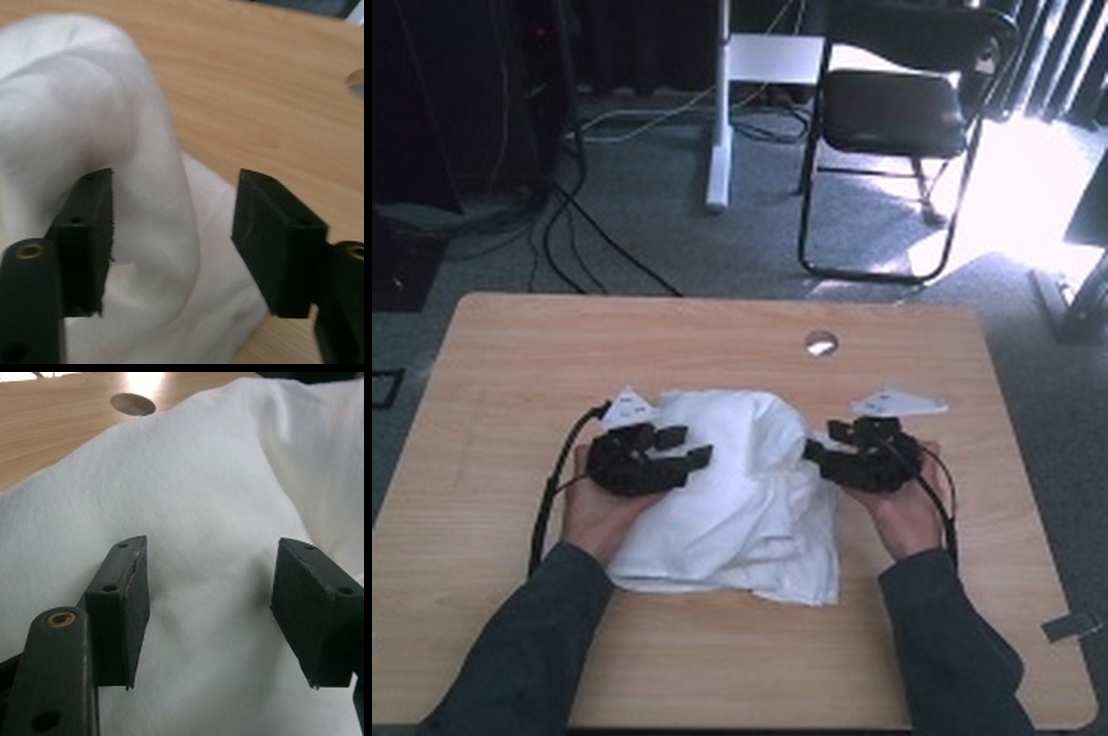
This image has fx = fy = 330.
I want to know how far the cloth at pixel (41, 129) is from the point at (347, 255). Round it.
8 centimetres
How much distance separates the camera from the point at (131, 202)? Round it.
12 centimetres
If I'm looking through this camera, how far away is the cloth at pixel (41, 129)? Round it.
9 centimetres
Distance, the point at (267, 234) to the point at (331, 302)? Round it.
2 centimetres
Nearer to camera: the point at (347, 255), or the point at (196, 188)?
The point at (347, 255)
